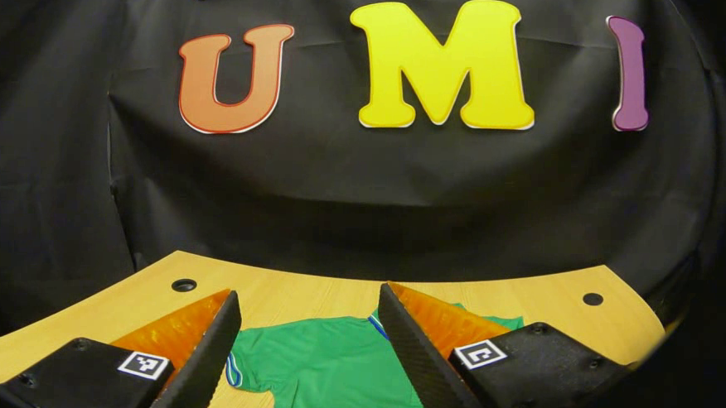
depth from camera for the light wooden table at (x=289, y=295)
Use cm. Round it.
Answer: 47
So how far away from us is the surface at (x=205, y=80) in this picture? Use cm. Round it.
Answer: 48
Depth estimate for the surface at (x=77, y=218), please. Use cm. Round it.
Answer: 43
I'd like the distance from the camera to the surface at (x=174, y=83). Use cm. Round it.
Answer: 48
